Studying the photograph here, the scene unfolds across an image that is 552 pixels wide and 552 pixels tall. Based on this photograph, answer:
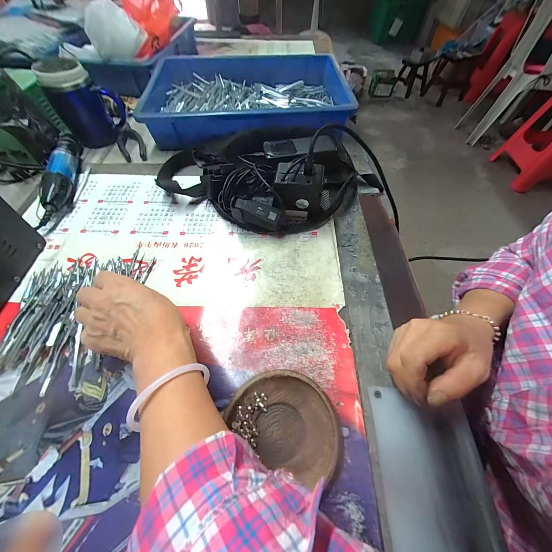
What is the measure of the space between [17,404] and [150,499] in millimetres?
255

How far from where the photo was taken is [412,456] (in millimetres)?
232

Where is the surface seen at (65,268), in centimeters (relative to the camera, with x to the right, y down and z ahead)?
(-30.8, -1.1, 34.2)

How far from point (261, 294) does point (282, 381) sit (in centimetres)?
11.6

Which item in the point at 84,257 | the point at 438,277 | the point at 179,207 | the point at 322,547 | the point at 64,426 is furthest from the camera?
the point at 438,277

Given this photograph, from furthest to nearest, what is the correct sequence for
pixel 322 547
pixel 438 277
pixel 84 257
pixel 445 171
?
pixel 445 171, pixel 438 277, pixel 84 257, pixel 322 547

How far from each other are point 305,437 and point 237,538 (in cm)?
14.5

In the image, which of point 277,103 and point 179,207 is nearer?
point 179,207

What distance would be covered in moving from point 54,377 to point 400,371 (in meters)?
0.375

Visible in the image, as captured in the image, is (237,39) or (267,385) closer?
(267,385)

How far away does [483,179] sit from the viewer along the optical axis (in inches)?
57.32

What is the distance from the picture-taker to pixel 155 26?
60.2cm

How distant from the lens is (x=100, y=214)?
40.4 centimetres

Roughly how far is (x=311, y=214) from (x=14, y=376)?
433 mm

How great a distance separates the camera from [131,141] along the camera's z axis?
0.503 metres

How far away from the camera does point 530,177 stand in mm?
1268

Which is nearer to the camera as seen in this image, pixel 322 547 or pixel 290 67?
pixel 322 547

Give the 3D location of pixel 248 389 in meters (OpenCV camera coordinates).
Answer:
(-0.030, 0.122, 0.253)

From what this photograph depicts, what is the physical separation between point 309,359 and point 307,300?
0.255ft

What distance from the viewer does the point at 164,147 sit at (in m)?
0.487

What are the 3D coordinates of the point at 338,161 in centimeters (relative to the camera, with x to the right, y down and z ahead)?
(11.8, -21.7, 44.5)

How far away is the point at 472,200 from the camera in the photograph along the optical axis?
4.801ft

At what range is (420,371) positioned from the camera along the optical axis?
0.205m
